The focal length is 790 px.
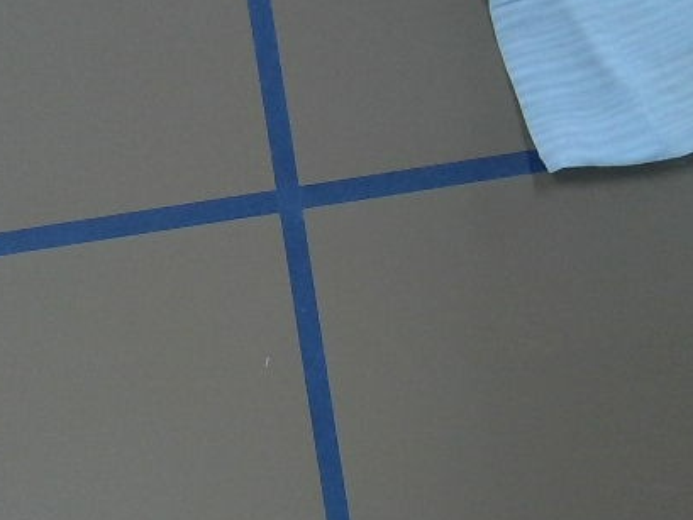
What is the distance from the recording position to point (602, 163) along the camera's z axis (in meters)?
0.345

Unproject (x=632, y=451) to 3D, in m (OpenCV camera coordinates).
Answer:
(0.122, 0.082, 0.345)

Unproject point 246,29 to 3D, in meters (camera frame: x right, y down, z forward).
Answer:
(-0.043, -0.098, 0.341)

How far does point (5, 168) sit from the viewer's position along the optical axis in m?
0.330

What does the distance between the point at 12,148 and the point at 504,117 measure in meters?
0.210

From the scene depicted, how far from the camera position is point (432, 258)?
0.342 meters

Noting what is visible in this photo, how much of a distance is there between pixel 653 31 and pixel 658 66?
0.60 inches

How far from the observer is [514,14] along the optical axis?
0.350m

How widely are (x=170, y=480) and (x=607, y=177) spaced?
0.227 m

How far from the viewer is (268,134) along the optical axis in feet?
1.114

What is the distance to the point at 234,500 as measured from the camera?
1.083 ft

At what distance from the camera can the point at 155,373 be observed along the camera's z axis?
0.330 metres

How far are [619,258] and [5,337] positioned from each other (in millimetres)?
265

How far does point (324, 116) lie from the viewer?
34.2cm

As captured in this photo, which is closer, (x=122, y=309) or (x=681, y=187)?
(x=122, y=309)

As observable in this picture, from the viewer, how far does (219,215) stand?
336mm

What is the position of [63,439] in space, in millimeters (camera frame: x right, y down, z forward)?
(-121, 77, 326)

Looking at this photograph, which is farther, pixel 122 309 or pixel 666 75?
pixel 666 75

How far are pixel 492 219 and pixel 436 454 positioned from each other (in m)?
0.104

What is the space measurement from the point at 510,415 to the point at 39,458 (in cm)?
20.3
